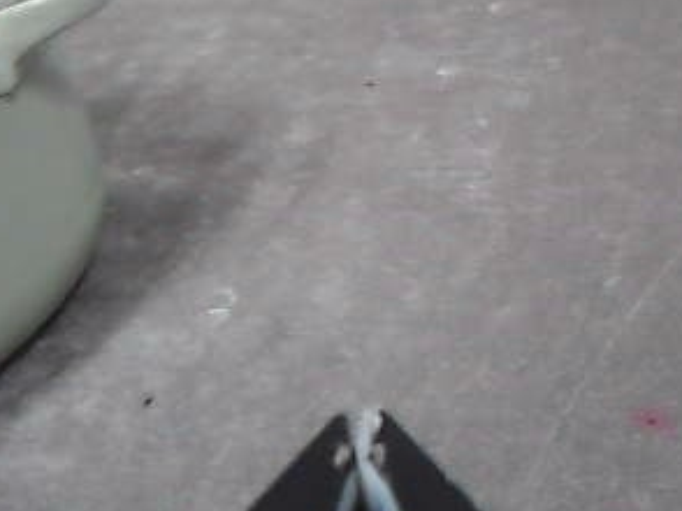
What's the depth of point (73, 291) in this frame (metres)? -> 0.410
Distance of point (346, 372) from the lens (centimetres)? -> 34.2
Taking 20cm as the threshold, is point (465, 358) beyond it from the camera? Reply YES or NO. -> YES
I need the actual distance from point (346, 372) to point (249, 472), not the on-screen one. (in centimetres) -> 5.0
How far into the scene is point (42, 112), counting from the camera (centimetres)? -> 35.1
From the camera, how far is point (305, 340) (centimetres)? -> 36.1
